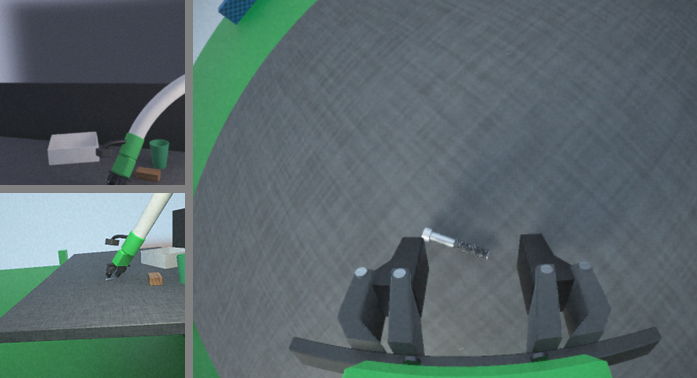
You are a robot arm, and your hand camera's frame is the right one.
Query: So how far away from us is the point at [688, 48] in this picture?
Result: About 4.1 inches.
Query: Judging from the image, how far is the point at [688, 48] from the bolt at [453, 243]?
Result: Close to 8.2 inches.
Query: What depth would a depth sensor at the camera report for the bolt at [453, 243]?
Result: The depth is 4.9 inches.
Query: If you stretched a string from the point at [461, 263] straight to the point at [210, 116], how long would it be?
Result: That's roughly 100.9 inches.
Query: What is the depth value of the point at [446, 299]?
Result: The camera is 5.0 inches from the point at [446, 299].
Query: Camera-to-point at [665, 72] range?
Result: The point at [665, 72] sits about 4.3 inches away.
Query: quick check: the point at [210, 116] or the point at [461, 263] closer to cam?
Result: The point at [461, 263] is in front.
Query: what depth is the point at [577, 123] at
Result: I'd say 4.8 inches.
